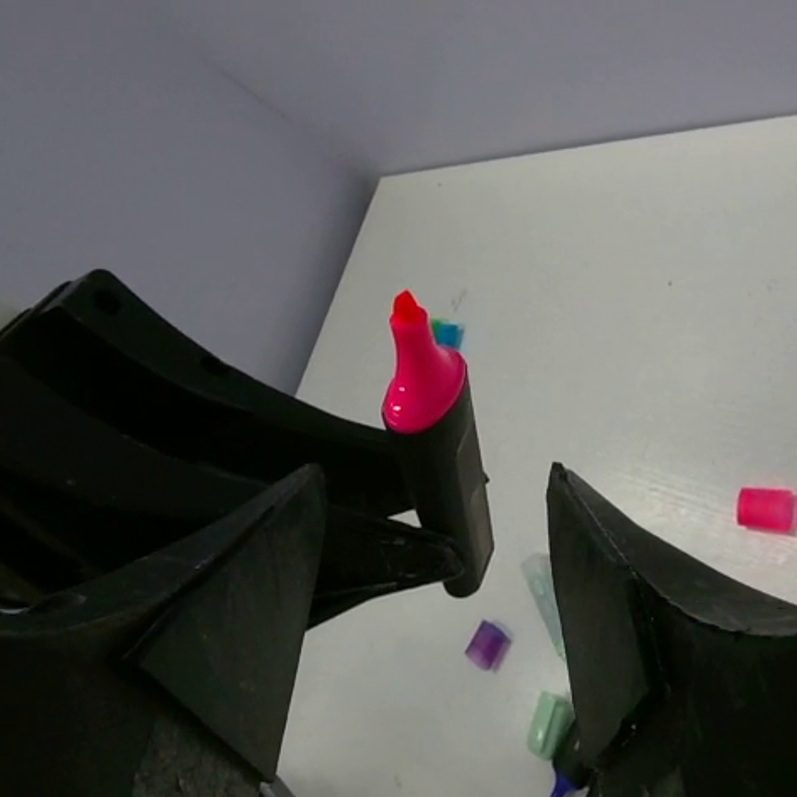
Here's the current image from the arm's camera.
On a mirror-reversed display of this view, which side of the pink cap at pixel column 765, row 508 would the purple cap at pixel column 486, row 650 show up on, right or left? right
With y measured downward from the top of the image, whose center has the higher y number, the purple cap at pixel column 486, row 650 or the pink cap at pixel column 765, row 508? the purple cap
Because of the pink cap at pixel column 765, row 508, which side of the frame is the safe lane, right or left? left
